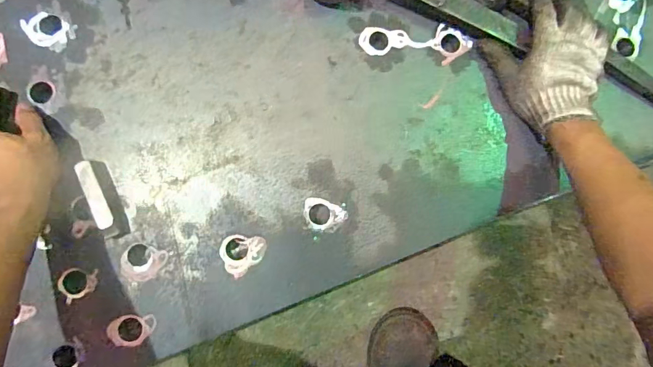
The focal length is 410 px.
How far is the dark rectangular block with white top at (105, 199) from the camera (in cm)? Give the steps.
Endpoints: (88, 160), (117, 238)
Real size: about 9.0 cm
Size in pixels = sqrt((117 - 88)^2 + (238 - 160)^2) = 83 px
Distance from the camera = focal length * real size / size in pixels = 410 * 9.0 / 83 = 44.5 cm
